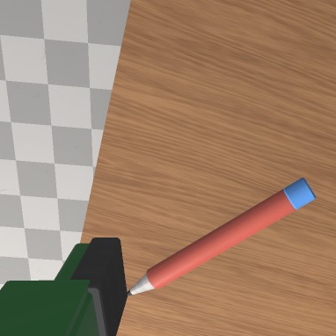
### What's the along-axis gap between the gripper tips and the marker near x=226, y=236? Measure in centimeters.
~9.8 cm

